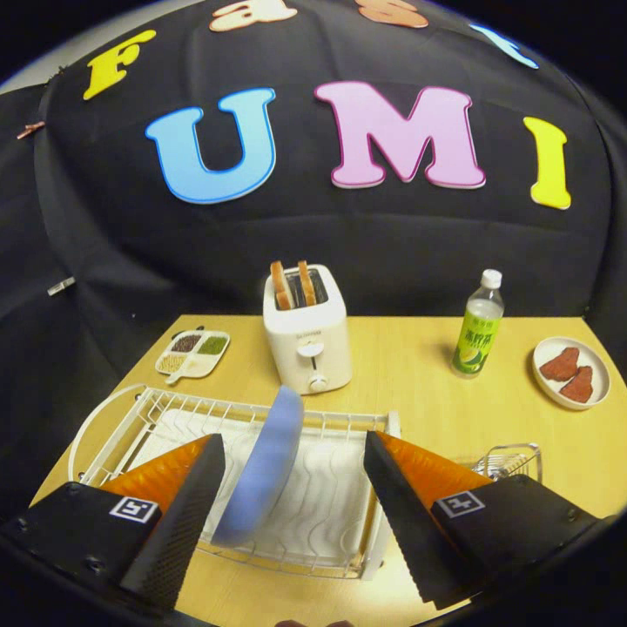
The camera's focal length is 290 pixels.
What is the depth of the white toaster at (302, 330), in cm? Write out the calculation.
Real size ≈ 11.2 cm
Edges: (267, 338), (346, 322)
Apparent size = sqrt((346 - 267)^2 + (338 - 322)^2) = 81 px
Depth = focal length * real size / apparent size = 290 * 11.2 / 81 = 40.1 cm
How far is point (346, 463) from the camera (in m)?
0.33
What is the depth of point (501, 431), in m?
0.32
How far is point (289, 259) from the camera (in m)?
0.63
